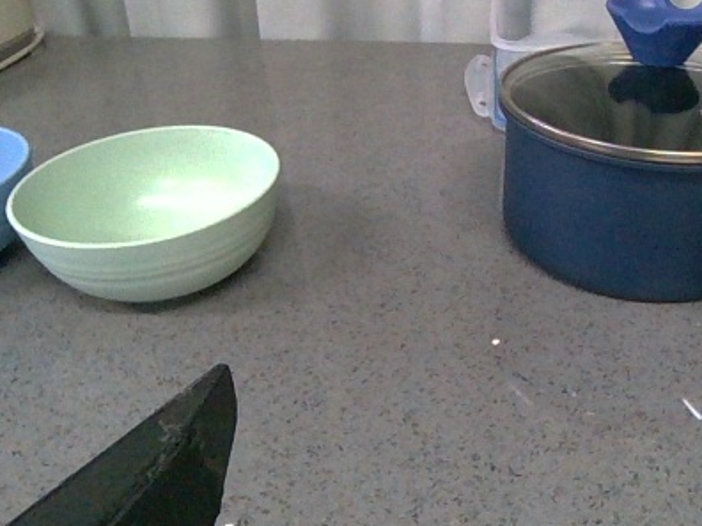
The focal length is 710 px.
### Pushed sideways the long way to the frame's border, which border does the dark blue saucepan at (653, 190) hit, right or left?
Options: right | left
left

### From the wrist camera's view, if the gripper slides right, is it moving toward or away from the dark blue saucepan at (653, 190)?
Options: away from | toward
toward

